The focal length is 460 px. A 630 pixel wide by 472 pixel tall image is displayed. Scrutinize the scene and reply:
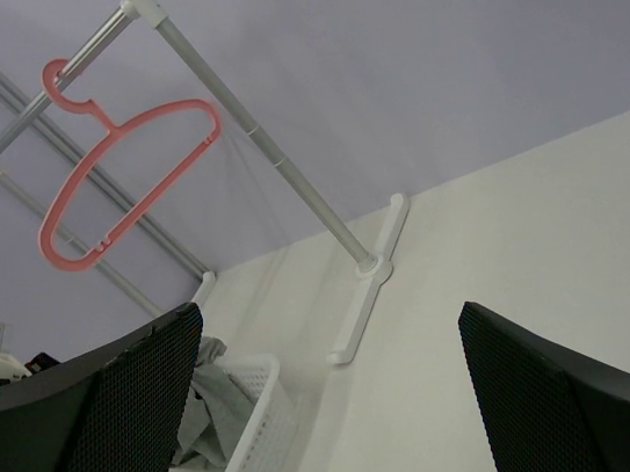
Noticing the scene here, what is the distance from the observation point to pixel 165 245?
1.134 meters

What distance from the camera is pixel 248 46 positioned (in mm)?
763

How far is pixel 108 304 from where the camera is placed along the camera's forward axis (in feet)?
3.252

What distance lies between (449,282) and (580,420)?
57.9 cm

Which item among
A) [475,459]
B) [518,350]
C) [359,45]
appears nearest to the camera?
[518,350]

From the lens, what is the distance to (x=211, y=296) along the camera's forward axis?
3.679 feet

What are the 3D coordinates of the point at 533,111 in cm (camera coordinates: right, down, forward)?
(34.1, -19.4, 70.2)

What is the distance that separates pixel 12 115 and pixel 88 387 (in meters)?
1.087

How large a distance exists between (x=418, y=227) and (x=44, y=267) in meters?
0.731

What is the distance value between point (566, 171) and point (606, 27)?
0.194 m

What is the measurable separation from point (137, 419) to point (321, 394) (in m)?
0.560

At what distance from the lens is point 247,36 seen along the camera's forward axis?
751 millimetres

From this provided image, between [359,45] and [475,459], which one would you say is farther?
[359,45]

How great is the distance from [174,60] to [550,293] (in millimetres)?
709

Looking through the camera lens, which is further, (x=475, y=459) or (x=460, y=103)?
(x=460, y=103)

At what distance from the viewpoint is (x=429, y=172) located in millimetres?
824

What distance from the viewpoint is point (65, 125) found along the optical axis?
3.267ft

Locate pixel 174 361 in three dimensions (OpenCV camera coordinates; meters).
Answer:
(-0.039, 0.035, 0.125)

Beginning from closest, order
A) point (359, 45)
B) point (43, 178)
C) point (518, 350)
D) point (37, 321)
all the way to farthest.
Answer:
point (518, 350), point (359, 45), point (37, 321), point (43, 178)

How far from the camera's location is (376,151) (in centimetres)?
82.7

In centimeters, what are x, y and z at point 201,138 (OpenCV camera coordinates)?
(-22.5, -19.3, 91.9)

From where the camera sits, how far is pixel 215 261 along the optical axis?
1.169 metres

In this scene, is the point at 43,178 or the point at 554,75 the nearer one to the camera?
the point at 554,75
